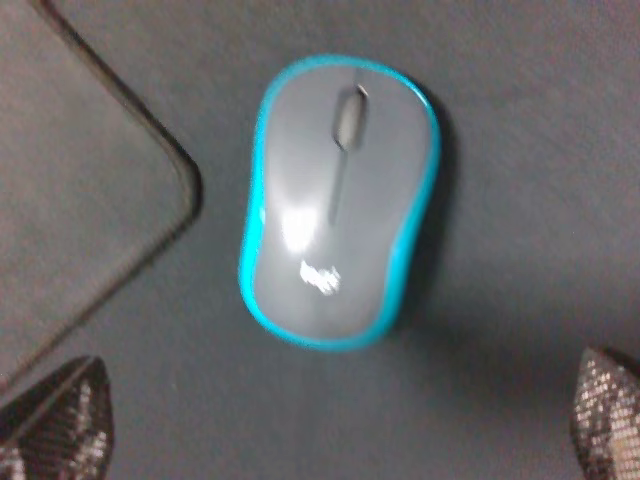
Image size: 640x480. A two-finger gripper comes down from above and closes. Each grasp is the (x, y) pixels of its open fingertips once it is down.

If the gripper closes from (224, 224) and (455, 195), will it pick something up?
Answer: Yes

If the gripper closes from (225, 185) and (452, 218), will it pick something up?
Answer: Yes

